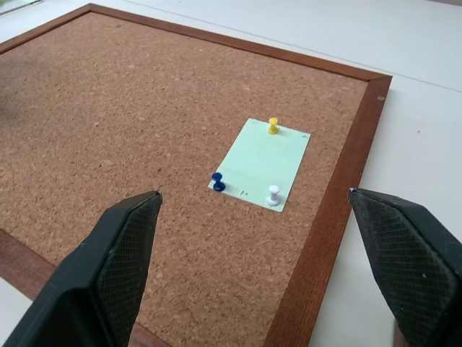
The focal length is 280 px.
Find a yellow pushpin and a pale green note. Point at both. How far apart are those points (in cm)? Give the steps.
Yellow pushpin: pixel (273, 126), depth ≈ 21.3 cm
Pale green note: pixel (265, 163), depth ≈ 19.9 cm
Offset in the image plane ≈ 2.9 cm
Depth offset = 21.3 - 19.9 = 1.4 cm
Total distance = √(offset in the image plane² + depth offset²) = √(2.9² + 1.4²) = 3.2 cm
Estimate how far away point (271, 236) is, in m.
0.163
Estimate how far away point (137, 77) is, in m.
0.269
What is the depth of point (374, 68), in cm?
29.1
